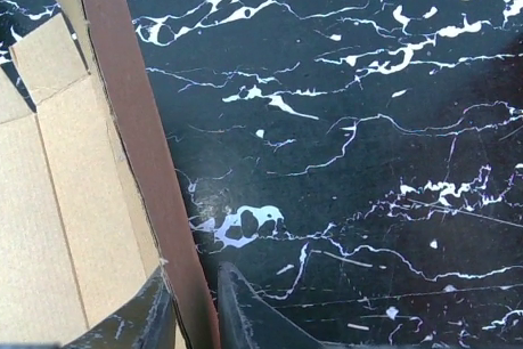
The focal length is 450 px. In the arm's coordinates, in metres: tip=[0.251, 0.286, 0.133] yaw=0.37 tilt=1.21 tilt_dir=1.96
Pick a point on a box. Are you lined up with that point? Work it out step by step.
Box: at (15, 222)
Where the gripper would land if it went straight down: (217, 316)
Gap right in the image ≈ -0.124 m
Gap up in the image ≈ 0.058 m
Image right, in the arm's axes = (cos(yaw), sin(yaw)) = (cos(0.37), sin(0.37)) = (0.932, 0.362)
Image up, in the arm's axes = (-sin(yaw), cos(yaw)) = (-0.362, 0.932)
Move = gap right × image right + gap up × image up = -0.124 × (0.932, 0.362) + 0.058 × (-0.362, 0.932) = (-0.137, 0.009) m
Target = tip + move = (0.251, 0.286) + (-0.137, 0.009) = (0.114, 0.295) m
Distance to move = √((-0.137)² + 0.009²) = 0.137 m
Lined up (within 0.02 m)? 0.137 ≥ 0.02, so no
